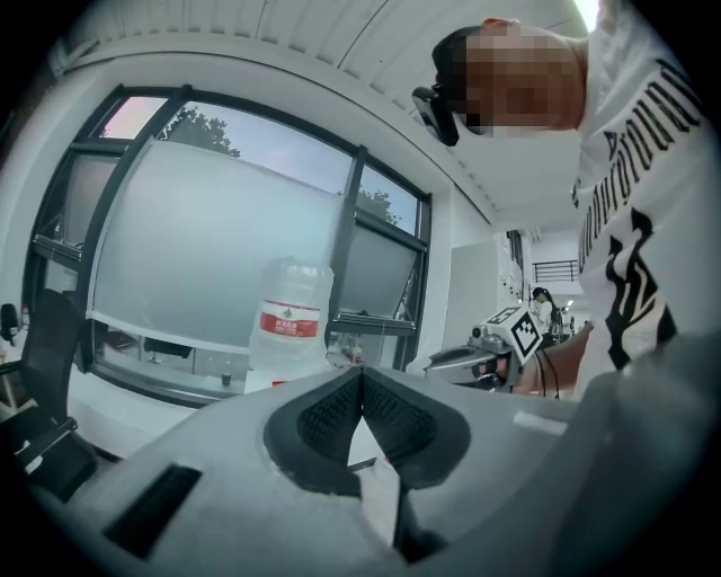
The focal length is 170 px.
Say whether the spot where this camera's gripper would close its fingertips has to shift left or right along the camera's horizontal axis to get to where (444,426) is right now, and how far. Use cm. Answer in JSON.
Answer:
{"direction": "right", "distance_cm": 2.1}

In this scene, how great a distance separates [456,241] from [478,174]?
100.0 cm

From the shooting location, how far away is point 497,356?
191mm

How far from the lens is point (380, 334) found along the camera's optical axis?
4.392 feet

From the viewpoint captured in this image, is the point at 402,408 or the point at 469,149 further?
the point at 469,149

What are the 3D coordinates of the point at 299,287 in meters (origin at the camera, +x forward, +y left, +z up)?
(0.532, 0.197, -0.005)

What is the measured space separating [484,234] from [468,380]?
8.437ft

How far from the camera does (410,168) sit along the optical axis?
4.814 ft

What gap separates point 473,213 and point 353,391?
250.0cm

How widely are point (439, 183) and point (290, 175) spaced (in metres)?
1.484

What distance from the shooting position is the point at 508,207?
1912mm

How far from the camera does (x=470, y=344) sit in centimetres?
25.9

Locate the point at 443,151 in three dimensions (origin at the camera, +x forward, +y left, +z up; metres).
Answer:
(1.381, -0.854, 1.392)

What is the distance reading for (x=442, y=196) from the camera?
163.1 centimetres

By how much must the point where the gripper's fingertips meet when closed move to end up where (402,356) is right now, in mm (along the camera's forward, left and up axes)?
(1495, -416, -650)

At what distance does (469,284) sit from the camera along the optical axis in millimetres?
1228

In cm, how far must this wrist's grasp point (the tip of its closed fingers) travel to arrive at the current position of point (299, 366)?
51.7

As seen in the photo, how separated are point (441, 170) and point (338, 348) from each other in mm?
2020

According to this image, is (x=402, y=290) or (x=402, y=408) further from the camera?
(x=402, y=290)

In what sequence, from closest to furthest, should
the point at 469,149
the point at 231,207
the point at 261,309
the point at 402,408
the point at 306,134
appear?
the point at 402,408 → the point at 261,309 → the point at 231,207 → the point at 306,134 → the point at 469,149

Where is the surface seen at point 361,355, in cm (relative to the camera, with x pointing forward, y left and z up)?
(153.5, -0.7, -65.1)

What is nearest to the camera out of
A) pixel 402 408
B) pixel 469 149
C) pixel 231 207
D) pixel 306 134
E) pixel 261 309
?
pixel 402 408

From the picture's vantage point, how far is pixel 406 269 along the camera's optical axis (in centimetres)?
162.0

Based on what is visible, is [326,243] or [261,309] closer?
[261,309]

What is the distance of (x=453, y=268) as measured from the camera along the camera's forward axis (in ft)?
4.543

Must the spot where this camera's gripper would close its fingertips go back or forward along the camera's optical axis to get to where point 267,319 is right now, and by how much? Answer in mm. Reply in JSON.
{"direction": "forward", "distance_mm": 395}

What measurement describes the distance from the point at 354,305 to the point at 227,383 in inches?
46.53
